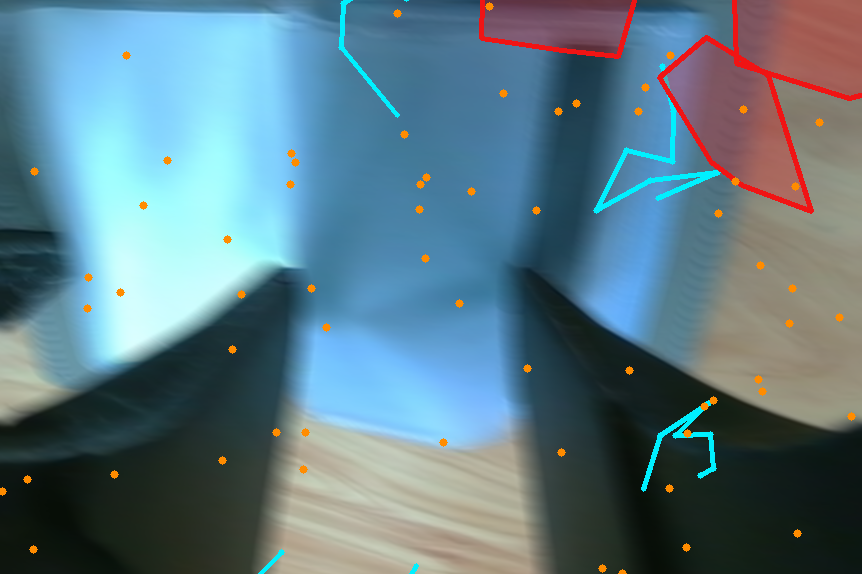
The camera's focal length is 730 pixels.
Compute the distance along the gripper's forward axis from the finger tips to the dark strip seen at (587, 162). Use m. Estimated 0.010 meters.
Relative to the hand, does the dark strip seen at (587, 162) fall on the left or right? Right for the dark strip seen at (587, 162).
